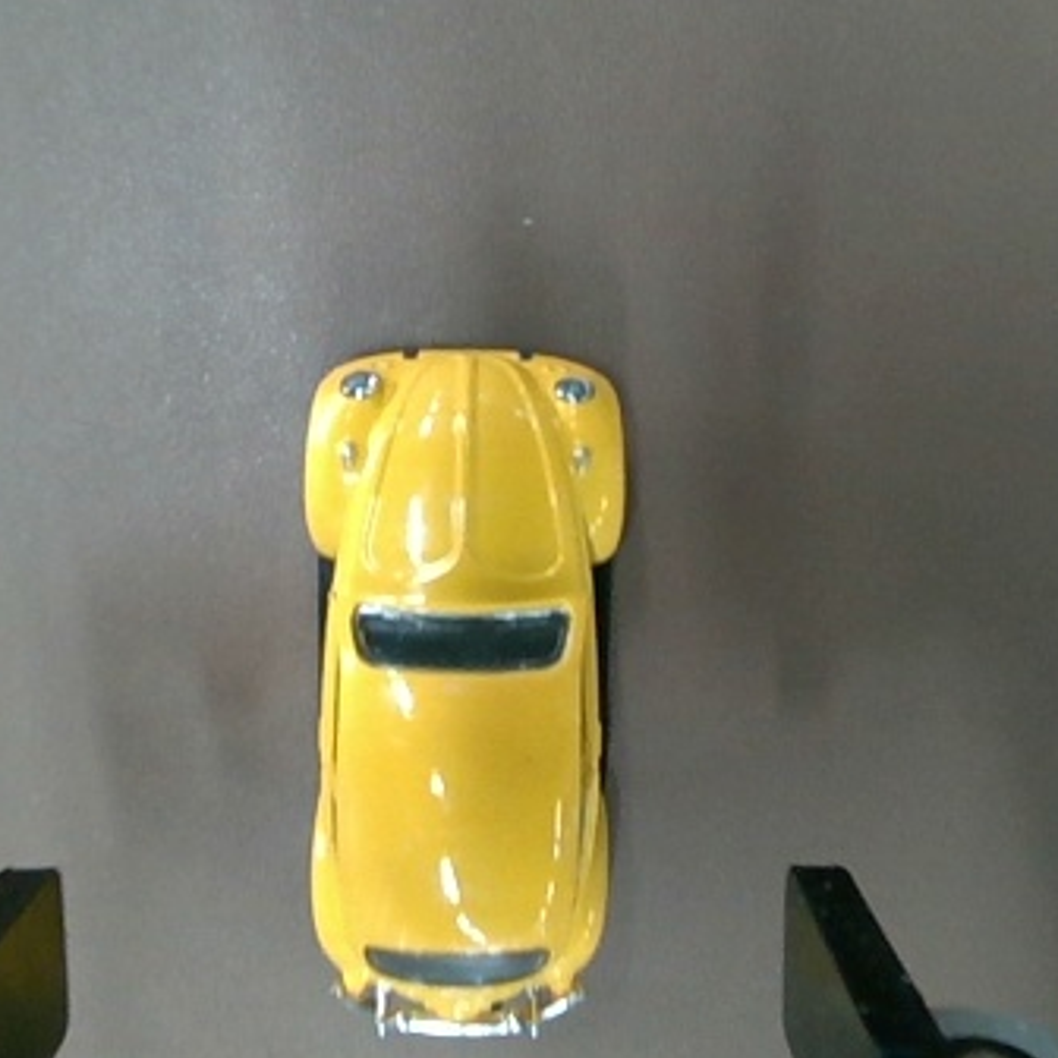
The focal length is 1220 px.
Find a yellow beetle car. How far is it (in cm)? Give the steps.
Position in the image: (464, 467)
Edge pixels: (466, 351), (466, 1034)
Size in pixels = 1034 - 351 = 683 px
True size ≈ 10.4 cm
Distance = focal length · true size / size in pixels = 1220 · 10.4 / 683 = 18.6 cm
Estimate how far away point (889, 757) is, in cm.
19.8
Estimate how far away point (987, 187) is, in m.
0.19
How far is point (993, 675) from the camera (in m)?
0.20
